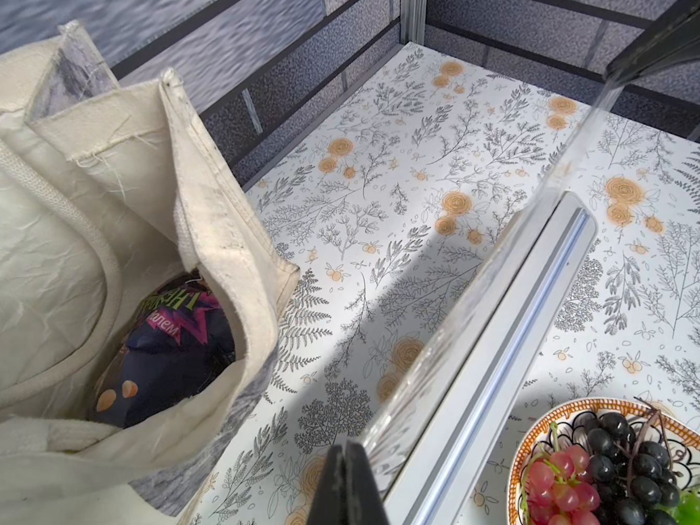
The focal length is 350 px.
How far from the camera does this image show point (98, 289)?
344 mm

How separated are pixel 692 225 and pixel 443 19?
0.53m

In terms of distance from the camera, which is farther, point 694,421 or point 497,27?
point 497,27

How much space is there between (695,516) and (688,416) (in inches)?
3.89

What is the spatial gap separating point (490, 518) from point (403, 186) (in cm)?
37.8

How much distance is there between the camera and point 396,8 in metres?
0.68

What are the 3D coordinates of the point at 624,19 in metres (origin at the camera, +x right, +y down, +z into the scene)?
(0.400, -0.333, 0.526)

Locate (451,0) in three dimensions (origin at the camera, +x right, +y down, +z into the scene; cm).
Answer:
(18.8, -46.1, 66.6)

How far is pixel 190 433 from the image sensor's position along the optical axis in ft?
0.50

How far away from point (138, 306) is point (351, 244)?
0.26 m

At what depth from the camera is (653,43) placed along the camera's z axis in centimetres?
17.9

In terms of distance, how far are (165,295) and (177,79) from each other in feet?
0.70

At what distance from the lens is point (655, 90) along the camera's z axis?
0.56 meters

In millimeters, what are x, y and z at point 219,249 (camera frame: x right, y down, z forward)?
(-65, -6, 174)

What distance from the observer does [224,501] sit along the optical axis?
342 millimetres

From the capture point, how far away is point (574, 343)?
1.293 feet

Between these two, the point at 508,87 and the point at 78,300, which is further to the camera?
the point at 508,87

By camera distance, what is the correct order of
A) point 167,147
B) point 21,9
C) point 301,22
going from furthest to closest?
point 301,22 > point 21,9 > point 167,147

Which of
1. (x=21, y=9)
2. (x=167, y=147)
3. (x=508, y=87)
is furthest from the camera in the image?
(x=508, y=87)

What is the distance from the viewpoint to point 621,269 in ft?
1.42

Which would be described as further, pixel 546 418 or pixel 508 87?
pixel 508 87

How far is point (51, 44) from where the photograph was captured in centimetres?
20.4

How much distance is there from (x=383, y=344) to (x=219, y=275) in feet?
0.91
